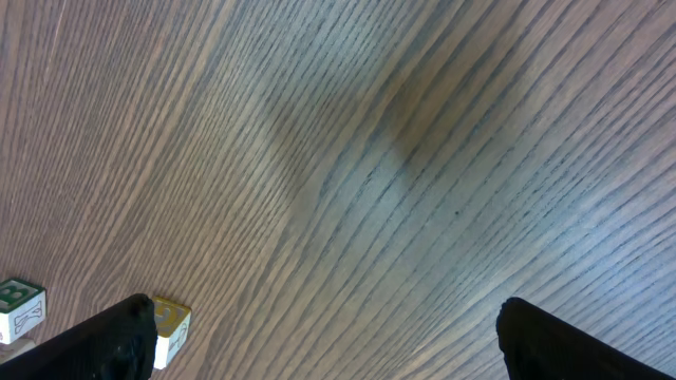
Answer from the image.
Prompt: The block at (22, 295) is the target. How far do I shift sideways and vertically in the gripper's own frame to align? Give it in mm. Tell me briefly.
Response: Move 238 mm left and 109 mm down.

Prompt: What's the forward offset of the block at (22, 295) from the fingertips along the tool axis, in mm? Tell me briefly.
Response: Roughly 127 mm.

